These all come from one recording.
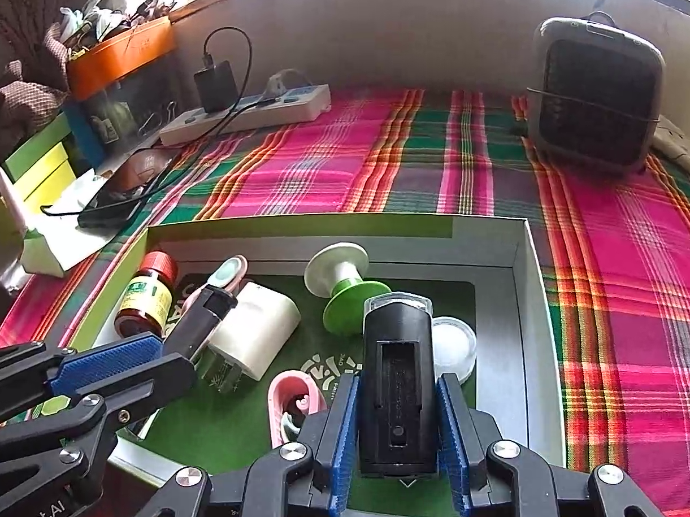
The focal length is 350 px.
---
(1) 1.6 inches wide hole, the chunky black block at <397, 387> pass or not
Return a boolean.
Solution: true
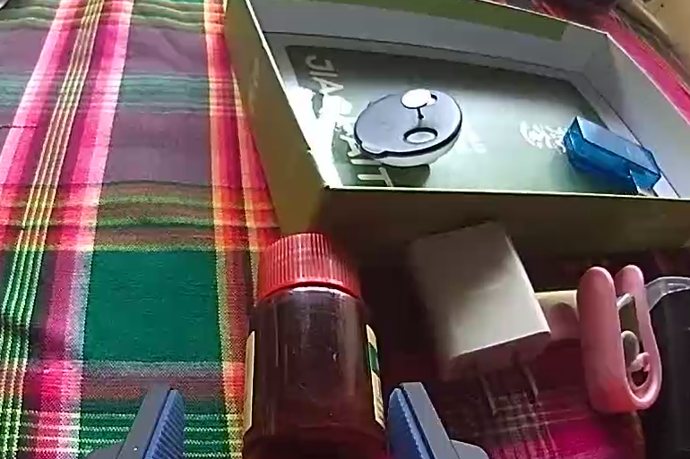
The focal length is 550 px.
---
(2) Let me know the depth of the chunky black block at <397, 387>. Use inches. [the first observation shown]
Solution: It's roughly 4.3 inches from the lens.
